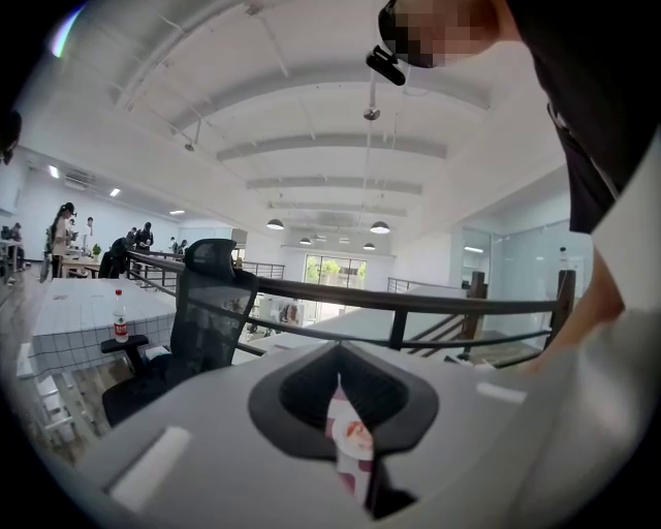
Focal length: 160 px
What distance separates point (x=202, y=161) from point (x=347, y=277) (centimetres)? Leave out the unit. 596.0
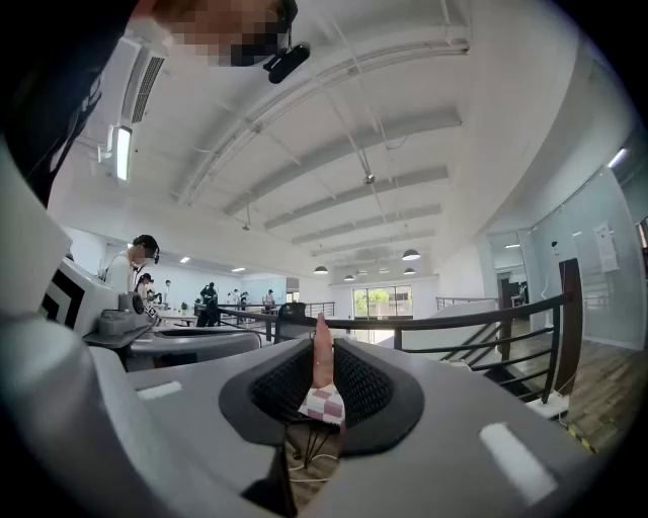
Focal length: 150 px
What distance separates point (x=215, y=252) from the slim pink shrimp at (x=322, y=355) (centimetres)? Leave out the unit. 470.0
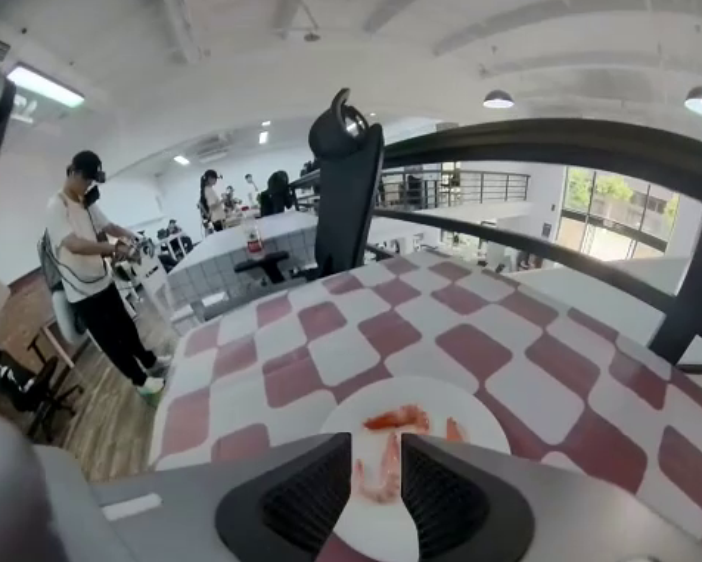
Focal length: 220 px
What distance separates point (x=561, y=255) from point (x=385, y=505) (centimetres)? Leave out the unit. 47.3
